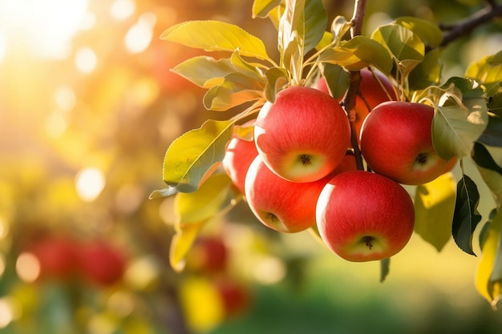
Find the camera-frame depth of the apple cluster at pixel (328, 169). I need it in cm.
74 cm
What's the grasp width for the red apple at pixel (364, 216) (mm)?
74 mm
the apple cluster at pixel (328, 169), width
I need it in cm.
17 cm
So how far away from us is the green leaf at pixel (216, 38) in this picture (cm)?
78 cm
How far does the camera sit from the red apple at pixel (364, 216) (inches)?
28 in
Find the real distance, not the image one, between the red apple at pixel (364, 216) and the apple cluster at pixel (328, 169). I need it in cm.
5 cm
